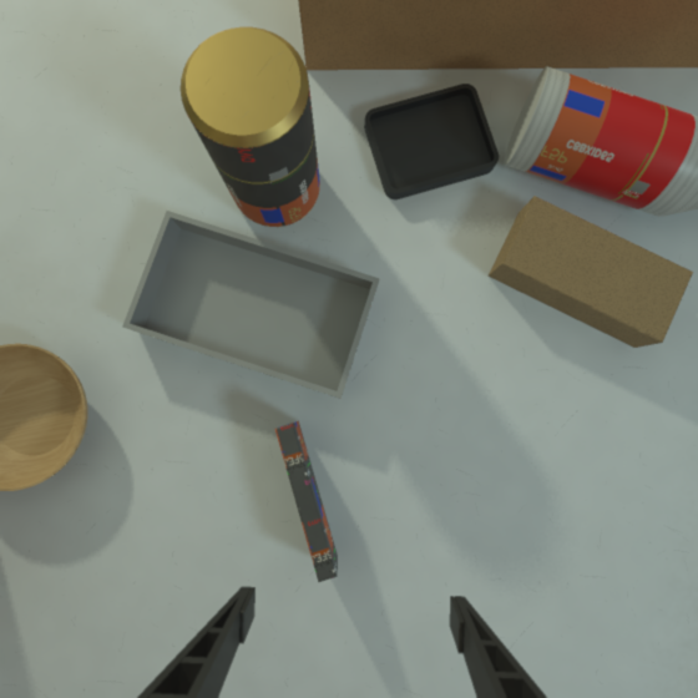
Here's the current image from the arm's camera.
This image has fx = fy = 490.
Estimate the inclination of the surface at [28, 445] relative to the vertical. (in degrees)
90 degrees
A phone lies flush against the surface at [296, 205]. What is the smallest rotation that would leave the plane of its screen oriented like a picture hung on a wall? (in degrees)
0 degrees
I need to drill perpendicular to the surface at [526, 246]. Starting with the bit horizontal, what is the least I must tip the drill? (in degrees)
90 degrees
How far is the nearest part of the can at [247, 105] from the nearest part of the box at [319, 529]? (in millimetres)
142 mm
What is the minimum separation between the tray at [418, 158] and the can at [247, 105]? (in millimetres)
44 mm
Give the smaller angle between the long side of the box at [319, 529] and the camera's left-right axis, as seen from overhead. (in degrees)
73 degrees
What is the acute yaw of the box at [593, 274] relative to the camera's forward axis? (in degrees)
68 degrees
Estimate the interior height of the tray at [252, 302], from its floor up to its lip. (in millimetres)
23 mm
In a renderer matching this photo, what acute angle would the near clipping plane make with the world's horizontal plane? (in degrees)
6 degrees
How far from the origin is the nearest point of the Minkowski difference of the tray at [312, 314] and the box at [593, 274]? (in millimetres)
82 mm
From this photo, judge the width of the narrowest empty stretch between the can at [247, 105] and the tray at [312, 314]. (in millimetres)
17 mm
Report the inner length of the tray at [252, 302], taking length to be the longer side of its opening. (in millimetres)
147 mm
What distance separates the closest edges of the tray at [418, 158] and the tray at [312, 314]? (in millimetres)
68 mm
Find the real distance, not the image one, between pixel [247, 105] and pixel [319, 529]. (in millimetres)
242 mm
